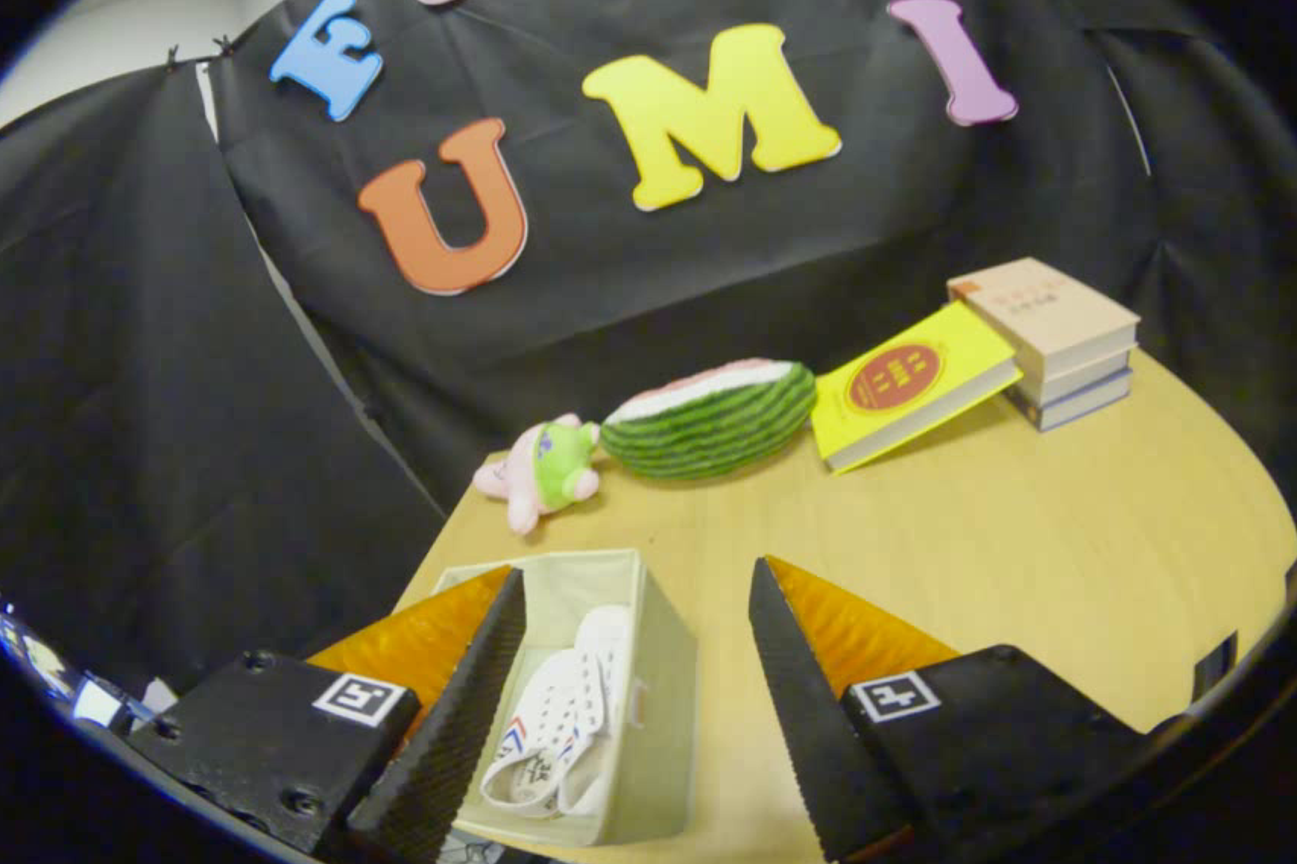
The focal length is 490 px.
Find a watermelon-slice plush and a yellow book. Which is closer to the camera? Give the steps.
Watermelon-slice plush: pixel (693, 428), depth ≈ 58.9 cm
Yellow book: pixel (936, 368), depth ≈ 52.4 cm
Comparison: 52.4 < 58.9
Closer to the camera: yellow book
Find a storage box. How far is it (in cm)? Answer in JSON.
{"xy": [571, 580], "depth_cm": 36.7}
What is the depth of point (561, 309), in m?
0.821
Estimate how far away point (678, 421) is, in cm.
59.0
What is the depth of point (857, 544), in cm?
45.2
